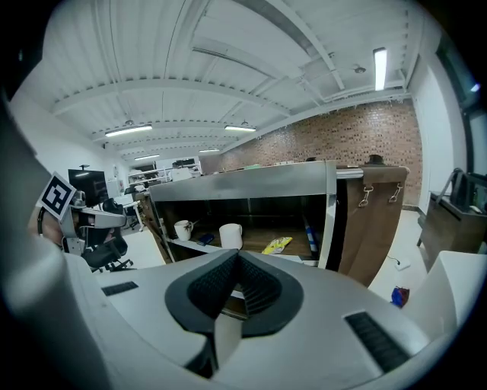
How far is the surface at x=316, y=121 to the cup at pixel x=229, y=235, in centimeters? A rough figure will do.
The straight-line distance between the surface at x=316, y=121 and the cup at pixel x=229, y=235 is 376 centimeters.
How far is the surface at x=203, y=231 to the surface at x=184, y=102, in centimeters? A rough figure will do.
The straight-line distance between the surface at x=203, y=231 and the surface at x=184, y=102 is 292 centimeters.
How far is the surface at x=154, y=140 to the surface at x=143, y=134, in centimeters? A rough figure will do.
The straight-line distance between the surface at x=154, y=140 and the surface at x=143, y=134 is 67 centimeters.
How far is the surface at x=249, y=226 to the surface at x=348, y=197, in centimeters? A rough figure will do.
The straight-line distance between the surface at x=249, y=226 and the surface at x=348, y=197 is 49 centimeters.
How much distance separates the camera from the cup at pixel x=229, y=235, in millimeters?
The camera is separated from the cup at pixel x=229, y=235 by 419 millimeters.
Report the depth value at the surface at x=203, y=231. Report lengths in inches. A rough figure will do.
From where the picture was taken, the surface at x=203, y=231 is about 25 inches away.
